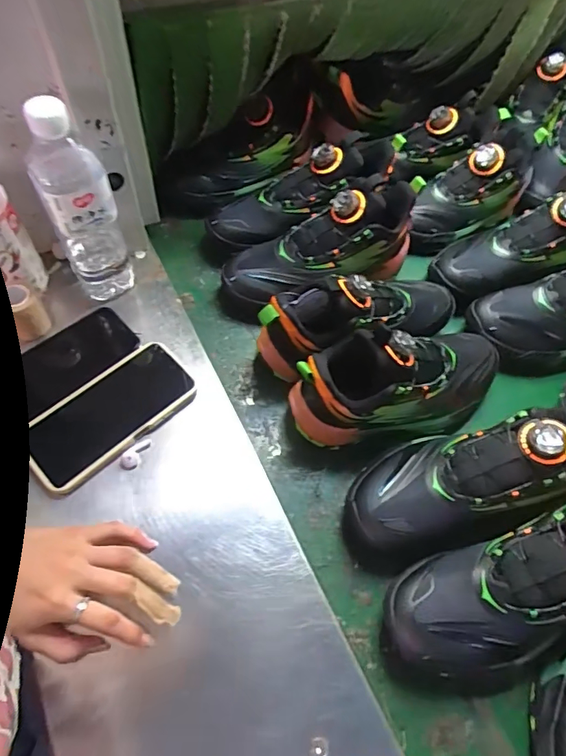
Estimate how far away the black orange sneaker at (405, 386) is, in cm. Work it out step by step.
Edge pixels: (288, 395), (497, 368)
Physical span parallel to the image plane ≈ 22.4 cm
Span in the image = √((497 - 288)² + (395 - 368)²) = 211 px
Focal length ≈ 460 px
Distance from the camera = focal length · physical span / span in the image = 460 · 22.4 / 211 = 48.8 cm
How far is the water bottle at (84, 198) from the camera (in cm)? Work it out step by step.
Edge pixels: (32, 97), (123, 294)
Physical span parallel to the image plane ≈ 22.2 cm
Span in the image = √((123 - 32)² + (294 - 97)²) = 217 px
Distance from the camera = focal length · physical span / span in the image = 460 · 22.2 / 217 = 47.1 cm
